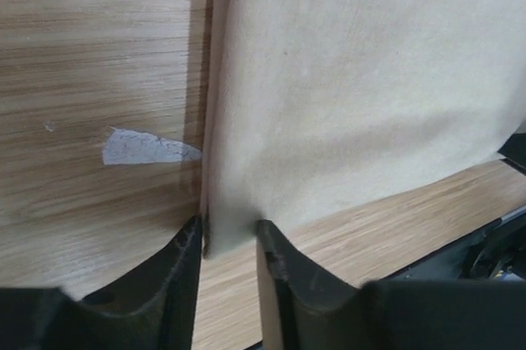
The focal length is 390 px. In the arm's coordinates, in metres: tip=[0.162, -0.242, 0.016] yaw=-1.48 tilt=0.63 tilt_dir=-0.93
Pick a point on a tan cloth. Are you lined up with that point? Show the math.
Tan cloth: at (382, 63)
Where the gripper would land if it went straight down: (230, 226)
Offset right in the picture ≈ 0.066 m
Offset up in the picture ≈ 0.055 m
Picture right, in the arm's axes = (cos(yaw), sin(yaw)) = (cos(-1.48), sin(-1.48)) = (0.091, -0.996)
Picture up, in the arm's axes = (-sin(yaw), cos(yaw)) = (0.996, 0.091)
Move = offset right * picture right + offset up * picture up = 0.066 * (0.091, -0.996) + 0.055 * (0.996, 0.091) = (0.061, -0.061) m
New position = tip + move = (0.162, -0.242) + (0.061, -0.061) = (0.223, -0.303) m
Distance to move = sqrt(0.061^2 + (-0.061)^2) = 0.086 m
Lined up (within 0.02 m)? 0.086 >= 0.02, so no
